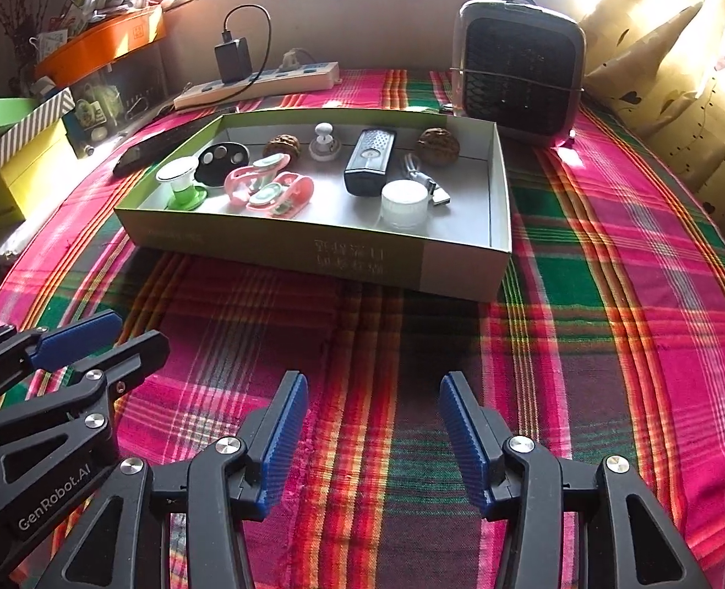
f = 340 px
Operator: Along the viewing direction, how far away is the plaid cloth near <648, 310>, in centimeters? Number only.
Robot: 14.6
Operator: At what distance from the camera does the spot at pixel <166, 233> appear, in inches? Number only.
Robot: 7.1
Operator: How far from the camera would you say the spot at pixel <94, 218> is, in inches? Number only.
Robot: 9.9
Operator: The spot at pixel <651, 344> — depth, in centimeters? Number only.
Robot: 13.3
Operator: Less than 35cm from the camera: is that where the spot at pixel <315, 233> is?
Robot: Yes
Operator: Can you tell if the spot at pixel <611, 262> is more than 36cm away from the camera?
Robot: No
